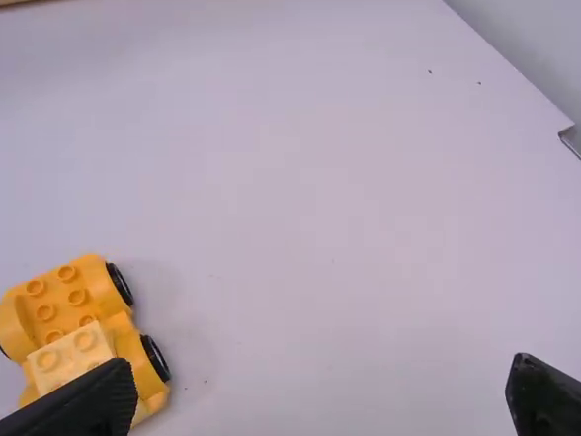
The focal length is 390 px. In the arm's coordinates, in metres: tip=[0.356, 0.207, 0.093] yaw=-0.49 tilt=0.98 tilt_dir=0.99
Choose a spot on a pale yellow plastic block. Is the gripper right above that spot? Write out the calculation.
Pale yellow plastic block: pixel (62, 360)
Spot straight below the gripper: (290, 421)
Offset right in the picture ≈ -0.104 m
Offset up in the picture ≈ 0.021 m
Picture right, in the arm's axes = (cos(yaw), sin(yaw)) = (cos(-0.49), sin(-0.49)) = (0.882, -0.471)
Picture up, in the arm's axes = (-sin(yaw), cos(yaw)) = (0.471, 0.882)
Move = offset right * picture right + offset up * picture up = -0.104 * (0.882, -0.471) + 0.021 * (0.471, 0.882) = (-0.082, 0.068) m
New position = tip + move = (0.356, 0.207) + (-0.082, 0.068) = (0.274, 0.275) m
Length of the move = sqrt((-0.082)^2 + 0.068^2) = 0.107 m
Lined up (within 0.02 m)? 0.107 >= 0.02, so no
